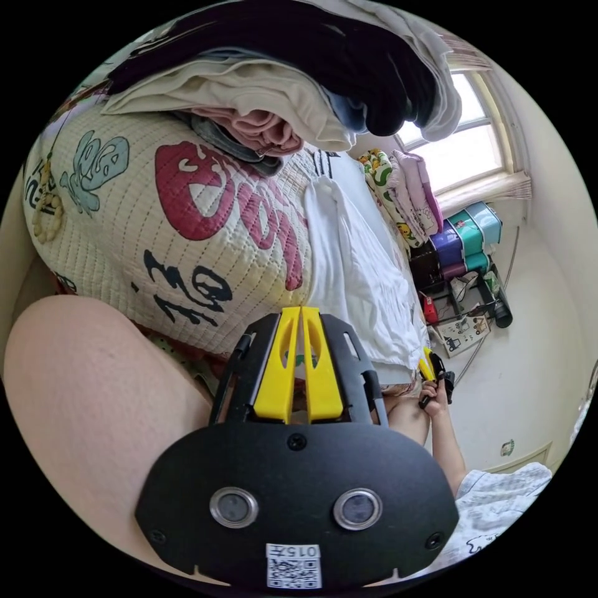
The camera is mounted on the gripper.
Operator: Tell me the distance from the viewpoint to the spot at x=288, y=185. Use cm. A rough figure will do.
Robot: Looks like 29 centimetres.
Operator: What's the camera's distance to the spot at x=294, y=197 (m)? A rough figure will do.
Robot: I'd say 0.29 metres.
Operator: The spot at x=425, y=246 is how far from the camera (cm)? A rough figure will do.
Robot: Approximately 178 centimetres.
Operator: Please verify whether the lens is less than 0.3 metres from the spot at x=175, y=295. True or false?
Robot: True
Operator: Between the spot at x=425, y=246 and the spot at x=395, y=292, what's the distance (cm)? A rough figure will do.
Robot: roughly 190 centimetres
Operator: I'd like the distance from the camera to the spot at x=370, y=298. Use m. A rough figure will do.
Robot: Approximately 0.29 metres.
